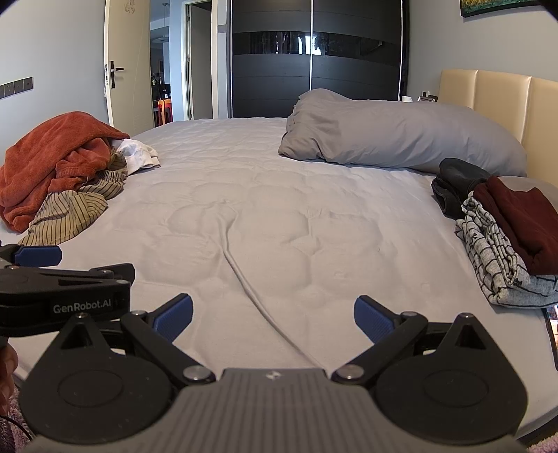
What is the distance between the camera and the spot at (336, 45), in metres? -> 1.890 m.
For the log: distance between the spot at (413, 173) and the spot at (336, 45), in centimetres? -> 196.1 cm.
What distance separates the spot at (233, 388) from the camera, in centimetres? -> 5.1 cm.
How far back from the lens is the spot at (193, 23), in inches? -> 102.4 in.
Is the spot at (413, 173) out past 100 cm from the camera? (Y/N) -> N.
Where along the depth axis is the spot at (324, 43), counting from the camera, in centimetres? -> 189.4 cm.
